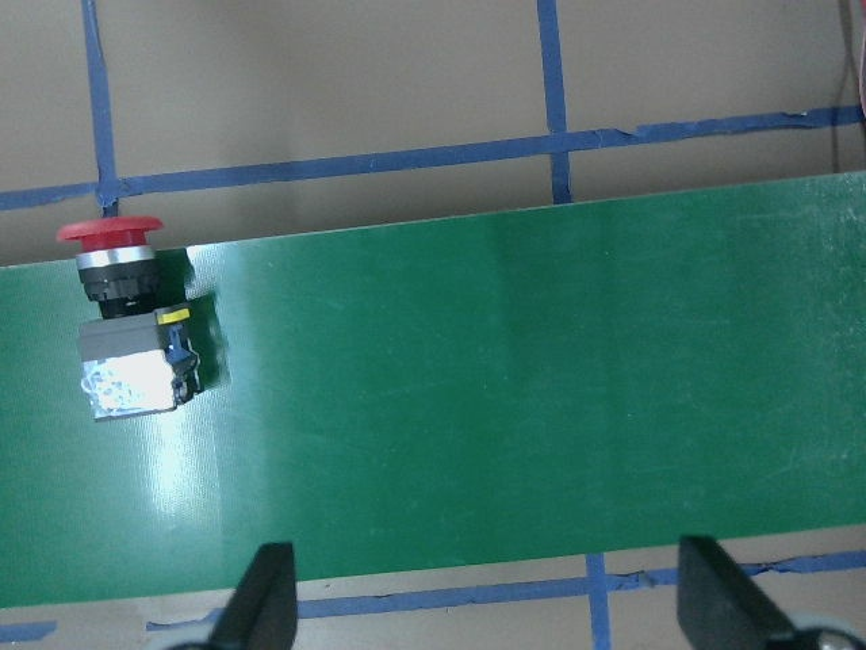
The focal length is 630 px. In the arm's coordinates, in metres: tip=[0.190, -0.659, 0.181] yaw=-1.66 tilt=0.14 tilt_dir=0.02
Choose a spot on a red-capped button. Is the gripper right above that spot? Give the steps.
Red-capped button: pixel (115, 230)
Spot straight below the gripper: (468, 464)
Gap right in the picture ≈ -0.143 m
Gap up in the picture ≈ 0.102 m
Picture right, in the arm's axes = (cos(yaw), sin(yaw)) = (cos(-1.66), sin(-1.66)) = (-0.089, -0.996)
Picture up, in the arm's axes = (-sin(yaw), cos(yaw)) = (0.996, -0.089)
Move = gap right × picture right + gap up × picture up = -0.143 × (-0.089, -0.996) + 0.102 × (0.996, -0.089) = (0.114, 0.133) m
Target = tip + move = (0.190, -0.659) + (0.114, 0.133) = (0.304, -0.526) m
Distance to move = √(0.114² + 0.133²) = 0.175 m
Lined up (within 0.02 m)? 0.175 ≥ 0.02, so no
